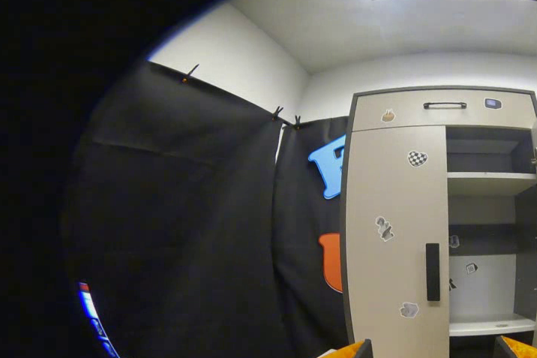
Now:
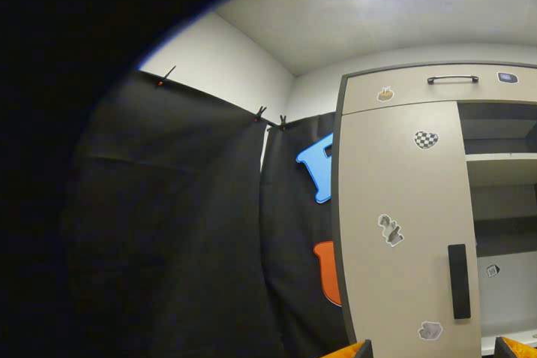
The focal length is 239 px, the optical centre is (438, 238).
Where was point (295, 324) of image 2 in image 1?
[296, 306]
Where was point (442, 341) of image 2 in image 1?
[419, 320]
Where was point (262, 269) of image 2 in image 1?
[271, 255]
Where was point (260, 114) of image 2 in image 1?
[277, 114]
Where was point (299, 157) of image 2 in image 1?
[311, 156]
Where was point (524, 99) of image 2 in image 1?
[504, 124]
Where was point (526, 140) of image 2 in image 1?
[511, 156]
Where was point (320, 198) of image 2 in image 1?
[328, 195]
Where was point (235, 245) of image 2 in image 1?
[249, 233]
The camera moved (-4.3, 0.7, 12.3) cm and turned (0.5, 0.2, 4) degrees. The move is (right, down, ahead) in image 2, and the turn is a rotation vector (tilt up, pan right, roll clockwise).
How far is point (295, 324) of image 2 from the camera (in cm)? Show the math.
Match in image 1: (296, 306)
Lens distortion: too large to triangulate
Estimated depth: about 85.5 cm
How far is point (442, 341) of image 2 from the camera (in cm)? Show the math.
Match in image 1: (419, 320)
Lens distortion: too large to triangulate
Estimated depth: about 42.5 cm
